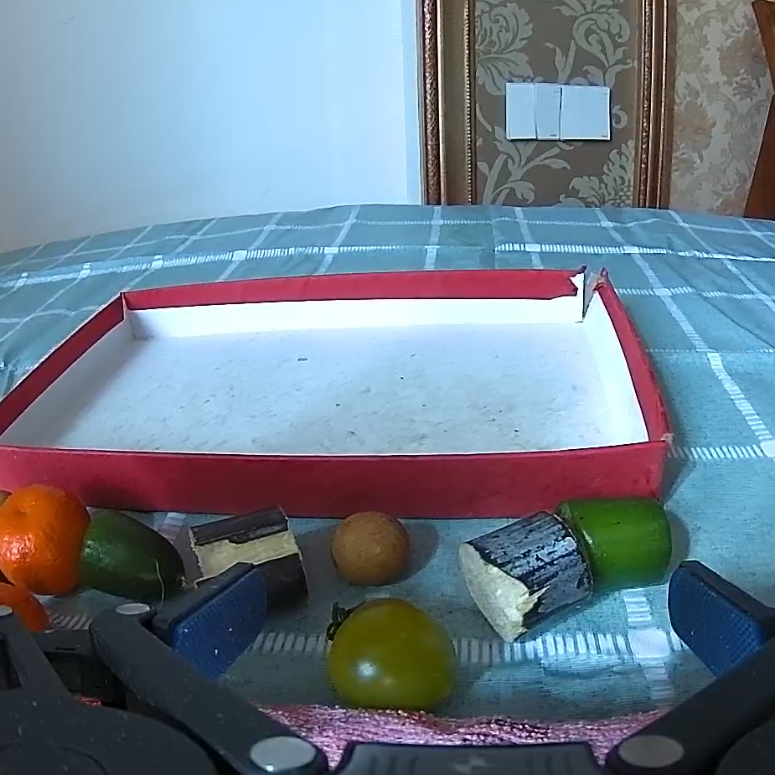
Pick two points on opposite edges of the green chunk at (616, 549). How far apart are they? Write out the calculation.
Real size ≈ 2.9 cm
Edges: (610, 499), (621, 586)
Size in pixels = √((621 − 610)² + (586 − 499)²) = 88 px
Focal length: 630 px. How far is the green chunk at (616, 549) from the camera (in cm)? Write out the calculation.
Distance = focal length × real size ÷ size in pixels = 630 × 2.9 ÷ 88 = 20.8 cm
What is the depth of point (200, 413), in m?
0.31
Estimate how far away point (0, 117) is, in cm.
69.5
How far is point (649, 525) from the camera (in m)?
0.20
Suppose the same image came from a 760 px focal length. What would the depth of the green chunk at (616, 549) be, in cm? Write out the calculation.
Distance = focal length × real size ÷ size in pixels = 760 × 2.9 ÷ 88 = 25.0 cm
